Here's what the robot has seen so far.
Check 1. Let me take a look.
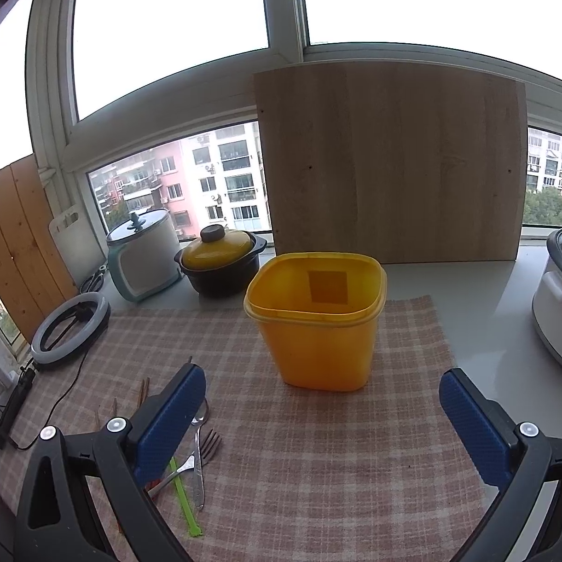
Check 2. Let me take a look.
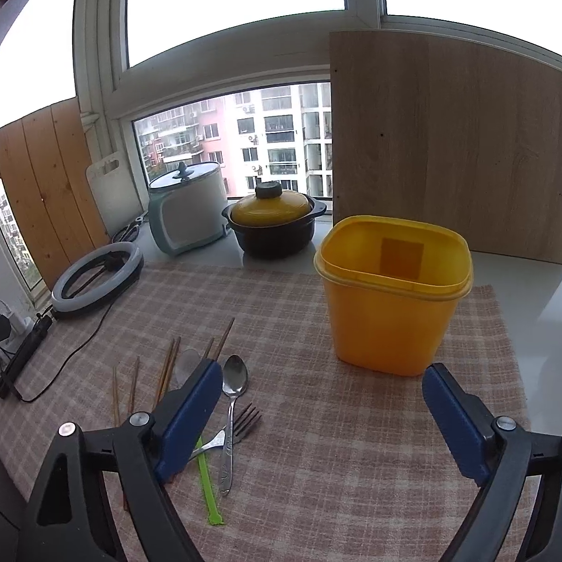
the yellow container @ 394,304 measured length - 0.17 m
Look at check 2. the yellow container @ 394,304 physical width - 0.12 m
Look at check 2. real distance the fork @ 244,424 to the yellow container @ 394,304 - 0.20 m
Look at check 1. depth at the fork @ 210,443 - 0.29 m
